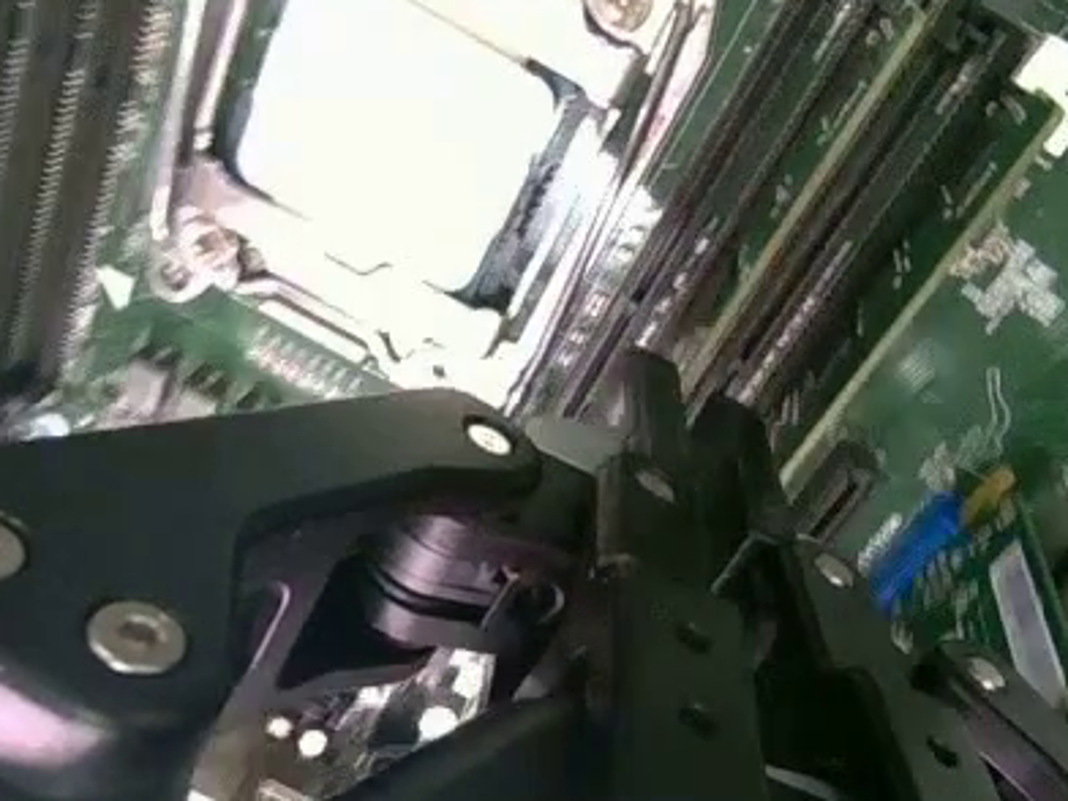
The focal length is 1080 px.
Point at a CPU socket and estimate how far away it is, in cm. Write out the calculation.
Location: (440, 69)
Endpoints: (181, 56), (651, 163)
Size in pixels = √((651 - 181)² + (163 - 56)²) = 482 px
Physical size ≈ 7.8 cm
Depth = focal length · physical size / size in pixels = 1080 · 7.8 / 482 = 17.5 cm
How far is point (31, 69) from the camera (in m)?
0.179
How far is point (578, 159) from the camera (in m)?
0.170
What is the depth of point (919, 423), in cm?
18.9
